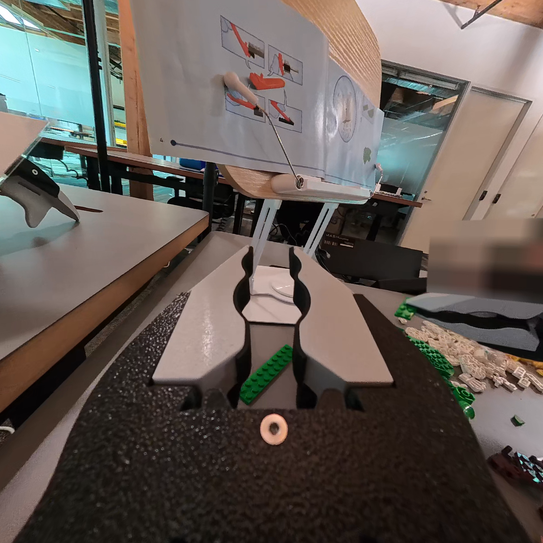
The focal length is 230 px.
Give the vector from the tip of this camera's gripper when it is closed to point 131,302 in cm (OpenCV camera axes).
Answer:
(-17.4, 5.4, 13.2)

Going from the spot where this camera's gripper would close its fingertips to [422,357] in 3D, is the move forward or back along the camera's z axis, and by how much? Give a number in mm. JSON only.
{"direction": "back", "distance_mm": 83}

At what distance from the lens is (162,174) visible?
90.90 inches

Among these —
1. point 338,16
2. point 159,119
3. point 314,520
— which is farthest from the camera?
point 338,16

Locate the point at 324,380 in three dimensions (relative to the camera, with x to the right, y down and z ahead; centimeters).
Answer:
(1.6, 3.2, 6.8)

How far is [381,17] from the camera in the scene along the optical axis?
9.252 ft

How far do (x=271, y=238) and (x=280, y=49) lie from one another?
2740 millimetres

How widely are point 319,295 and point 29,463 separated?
7.29 inches

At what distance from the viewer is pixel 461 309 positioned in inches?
8.51

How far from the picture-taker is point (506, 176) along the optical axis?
3573mm

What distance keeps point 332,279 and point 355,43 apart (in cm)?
35.4

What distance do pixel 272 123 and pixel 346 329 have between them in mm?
189

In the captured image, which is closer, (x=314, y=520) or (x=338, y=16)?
(x=314, y=520)

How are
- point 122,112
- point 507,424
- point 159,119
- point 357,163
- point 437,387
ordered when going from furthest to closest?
1. point 122,112
2. point 357,163
3. point 507,424
4. point 159,119
5. point 437,387

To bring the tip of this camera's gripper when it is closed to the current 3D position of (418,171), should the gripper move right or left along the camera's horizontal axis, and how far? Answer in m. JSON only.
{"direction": "right", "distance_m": 2.370}

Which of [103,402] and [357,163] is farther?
[357,163]

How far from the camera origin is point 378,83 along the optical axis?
360mm

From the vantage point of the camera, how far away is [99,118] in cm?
134.7

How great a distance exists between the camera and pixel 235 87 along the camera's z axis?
16.0 centimetres

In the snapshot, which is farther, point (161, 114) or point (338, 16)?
point (338, 16)

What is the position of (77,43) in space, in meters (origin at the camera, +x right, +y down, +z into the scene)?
(-2.641, -3.098, 3.098)

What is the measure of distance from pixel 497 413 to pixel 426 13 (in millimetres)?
4521

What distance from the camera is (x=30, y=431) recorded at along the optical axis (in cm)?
14.0

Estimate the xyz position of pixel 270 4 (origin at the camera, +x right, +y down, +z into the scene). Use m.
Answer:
(-0.001, -0.204, 0.174)

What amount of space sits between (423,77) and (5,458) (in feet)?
15.269

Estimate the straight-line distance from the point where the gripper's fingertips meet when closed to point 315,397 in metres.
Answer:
0.141

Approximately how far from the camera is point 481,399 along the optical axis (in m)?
0.237
